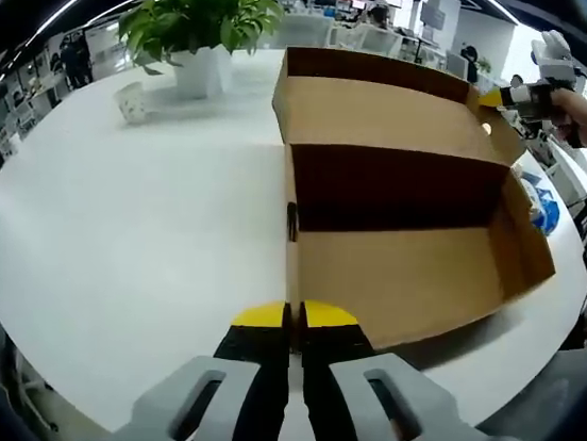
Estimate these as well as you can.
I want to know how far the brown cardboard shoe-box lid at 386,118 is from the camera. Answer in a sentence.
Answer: Relative to the camera, the brown cardboard shoe-box lid at 386,118 sits at a depth of 21.0 centimeters.
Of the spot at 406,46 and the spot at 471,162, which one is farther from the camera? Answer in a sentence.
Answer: Of the pair the spot at 471,162 and the spot at 406,46, the one farther out is the spot at 406,46.
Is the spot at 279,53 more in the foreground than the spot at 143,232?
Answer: no
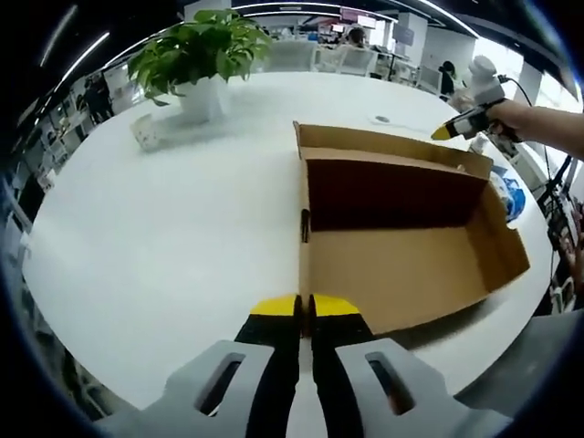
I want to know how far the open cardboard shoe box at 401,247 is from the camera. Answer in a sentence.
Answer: Relative to the camera, the open cardboard shoe box at 401,247 sits at a depth of 20.5 centimeters.
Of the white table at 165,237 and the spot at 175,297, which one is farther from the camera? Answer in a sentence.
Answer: Of the pair the spot at 175,297 and the white table at 165,237, the one farther out is the white table at 165,237.
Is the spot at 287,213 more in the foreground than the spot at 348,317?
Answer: no
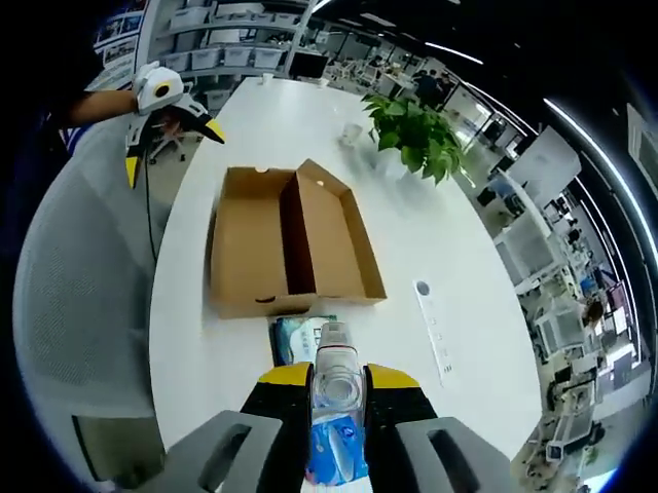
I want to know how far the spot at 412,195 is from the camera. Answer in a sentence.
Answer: Relative to the camera, the spot at 412,195 sits at a depth of 73.0 centimeters.
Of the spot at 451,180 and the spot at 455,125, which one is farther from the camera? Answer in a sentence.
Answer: Of the pair the spot at 455,125 and the spot at 451,180, the one farther out is the spot at 455,125.
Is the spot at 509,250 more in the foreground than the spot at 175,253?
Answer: no
